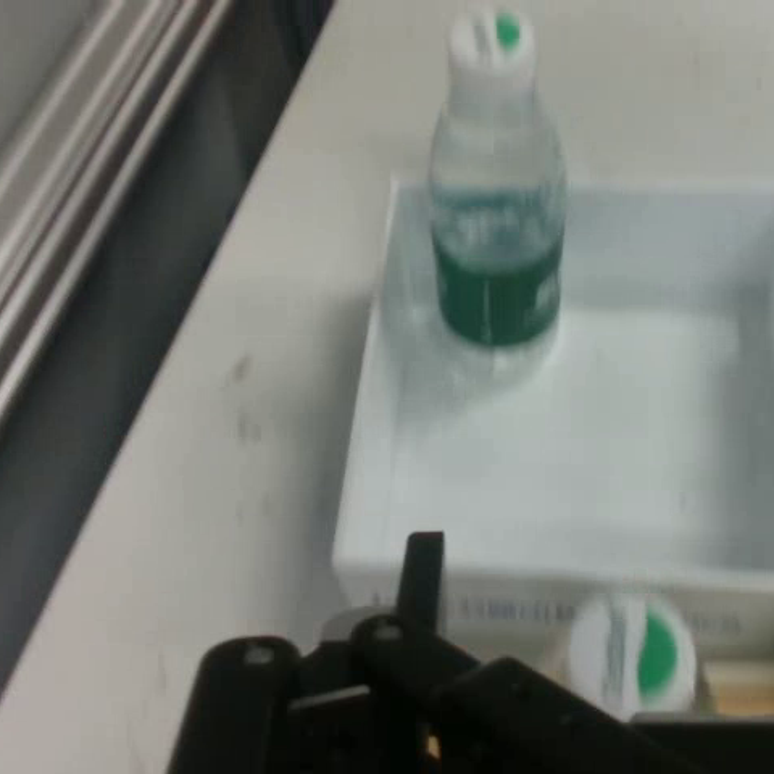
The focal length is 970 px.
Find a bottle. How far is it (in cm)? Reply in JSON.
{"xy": [495, 168], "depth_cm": 38.6}
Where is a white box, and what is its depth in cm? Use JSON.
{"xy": [674, 455], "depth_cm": 47.5}
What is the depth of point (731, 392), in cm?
49.2
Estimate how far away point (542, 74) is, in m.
0.621
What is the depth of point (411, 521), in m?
0.464
